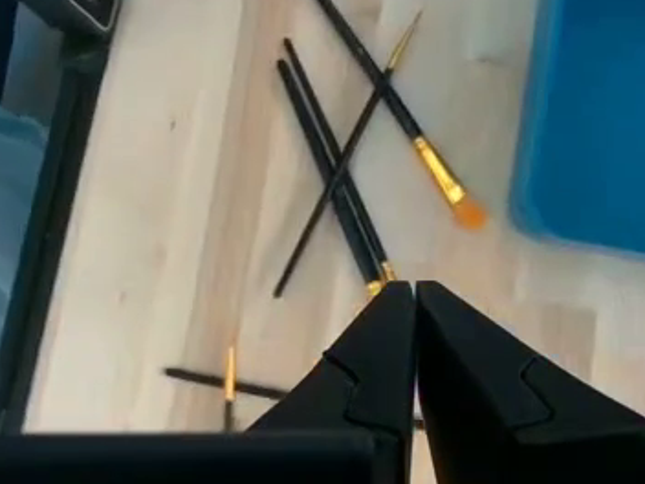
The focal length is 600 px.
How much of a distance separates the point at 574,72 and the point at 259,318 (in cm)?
20.9

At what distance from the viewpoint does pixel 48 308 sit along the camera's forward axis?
0.31 m

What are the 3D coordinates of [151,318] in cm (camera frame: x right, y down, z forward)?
(-8.5, 3.8, 30.8)

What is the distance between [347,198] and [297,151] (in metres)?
0.04

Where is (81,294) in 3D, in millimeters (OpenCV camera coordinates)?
(-120, 26, 311)

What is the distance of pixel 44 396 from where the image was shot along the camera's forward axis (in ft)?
1.01

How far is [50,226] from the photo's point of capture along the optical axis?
1.031 feet

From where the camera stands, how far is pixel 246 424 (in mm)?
301

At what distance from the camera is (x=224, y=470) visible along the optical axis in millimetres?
36

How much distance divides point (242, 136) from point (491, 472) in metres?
0.27

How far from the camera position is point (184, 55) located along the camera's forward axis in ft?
1.04

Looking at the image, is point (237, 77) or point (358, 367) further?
point (237, 77)

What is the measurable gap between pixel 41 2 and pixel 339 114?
14.9 centimetres

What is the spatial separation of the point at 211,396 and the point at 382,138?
156 mm

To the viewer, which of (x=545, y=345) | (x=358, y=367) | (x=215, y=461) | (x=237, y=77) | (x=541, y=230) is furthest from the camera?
(x=237, y=77)

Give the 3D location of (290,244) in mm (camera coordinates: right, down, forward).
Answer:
(-16, 1, 307)

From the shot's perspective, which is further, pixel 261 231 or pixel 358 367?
pixel 261 231

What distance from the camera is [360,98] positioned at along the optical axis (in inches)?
12.21

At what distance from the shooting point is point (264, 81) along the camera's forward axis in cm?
31.3

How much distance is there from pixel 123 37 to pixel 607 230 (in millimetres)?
273

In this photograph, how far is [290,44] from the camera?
0.31 m

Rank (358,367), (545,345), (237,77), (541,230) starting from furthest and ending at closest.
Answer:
(237,77)
(545,345)
(541,230)
(358,367)

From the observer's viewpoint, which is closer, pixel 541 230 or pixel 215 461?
pixel 215 461
